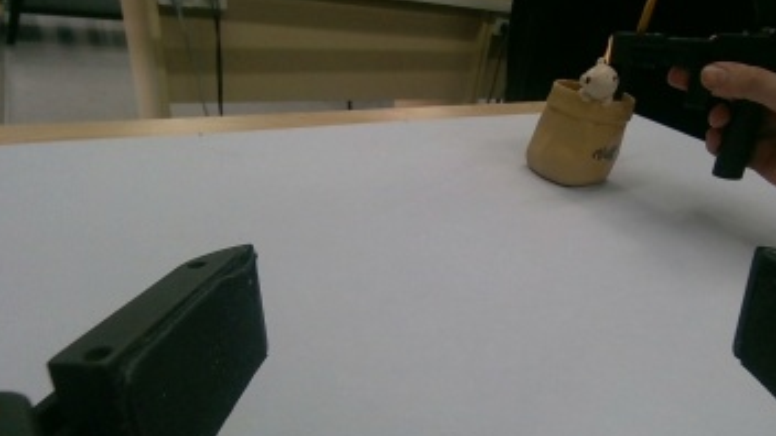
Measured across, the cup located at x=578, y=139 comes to 73 mm.
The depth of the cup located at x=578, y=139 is 398 mm.
